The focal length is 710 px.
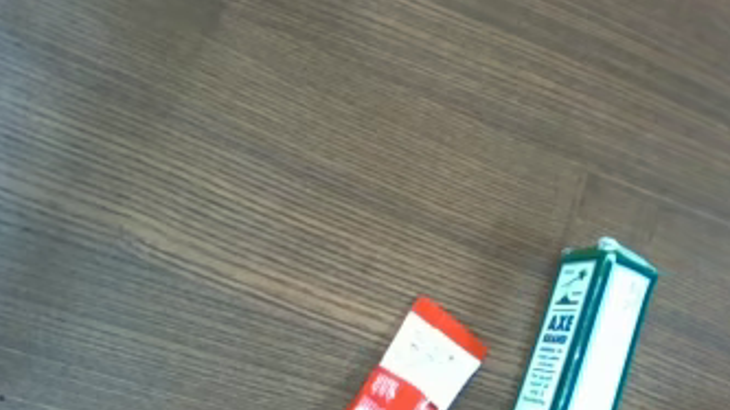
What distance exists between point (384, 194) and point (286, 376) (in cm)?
7.9

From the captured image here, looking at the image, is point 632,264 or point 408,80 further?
point 408,80

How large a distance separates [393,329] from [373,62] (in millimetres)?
106

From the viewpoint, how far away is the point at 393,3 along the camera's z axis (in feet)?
0.969

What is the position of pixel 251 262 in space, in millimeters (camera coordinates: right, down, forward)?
(-42, 21, 262)

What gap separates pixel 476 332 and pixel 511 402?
3.1 centimetres

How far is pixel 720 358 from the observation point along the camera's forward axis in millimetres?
305

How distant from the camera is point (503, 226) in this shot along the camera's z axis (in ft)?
0.951

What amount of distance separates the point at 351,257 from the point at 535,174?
8.7 cm

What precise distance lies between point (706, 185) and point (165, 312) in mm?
239

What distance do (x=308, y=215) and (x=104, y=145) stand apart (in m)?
0.077

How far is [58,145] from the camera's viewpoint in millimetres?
253

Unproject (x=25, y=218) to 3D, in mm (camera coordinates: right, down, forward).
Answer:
(-117, 5, 246)

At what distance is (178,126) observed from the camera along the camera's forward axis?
0.265 m

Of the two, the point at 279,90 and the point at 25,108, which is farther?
the point at 279,90

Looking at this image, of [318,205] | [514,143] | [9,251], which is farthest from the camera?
[514,143]

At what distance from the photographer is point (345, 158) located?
0.913ft

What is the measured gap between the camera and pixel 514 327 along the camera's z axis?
284 mm

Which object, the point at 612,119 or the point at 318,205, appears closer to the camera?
the point at 318,205

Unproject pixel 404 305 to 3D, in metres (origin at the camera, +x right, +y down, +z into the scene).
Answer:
(0.015, 0.039, 0.274)

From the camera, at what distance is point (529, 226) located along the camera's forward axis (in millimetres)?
293

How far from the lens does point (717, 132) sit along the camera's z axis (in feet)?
1.066

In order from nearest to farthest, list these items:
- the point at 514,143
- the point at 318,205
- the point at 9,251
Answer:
1. the point at 9,251
2. the point at 318,205
3. the point at 514,143
